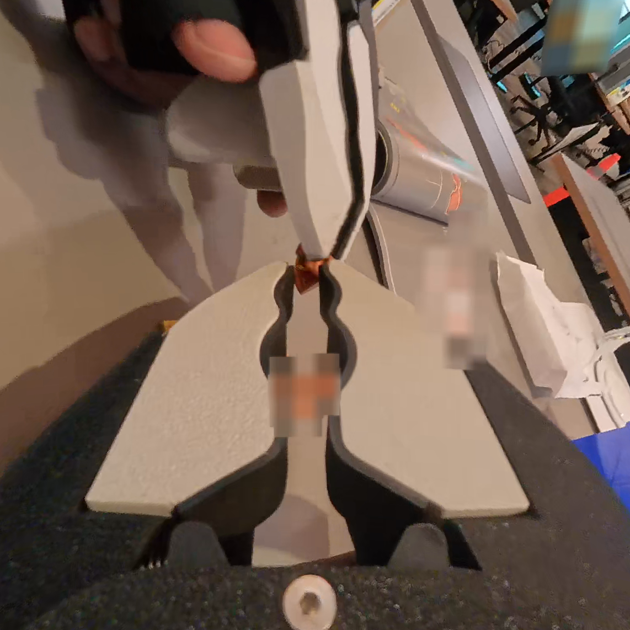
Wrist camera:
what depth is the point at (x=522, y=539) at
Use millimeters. 62 mm.
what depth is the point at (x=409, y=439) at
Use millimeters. 75 mm.
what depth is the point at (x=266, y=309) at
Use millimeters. 104 mm.
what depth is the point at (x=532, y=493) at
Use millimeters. 68 mm.
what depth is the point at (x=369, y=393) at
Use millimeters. 83 mm.
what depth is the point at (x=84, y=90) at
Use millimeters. 185 mm.
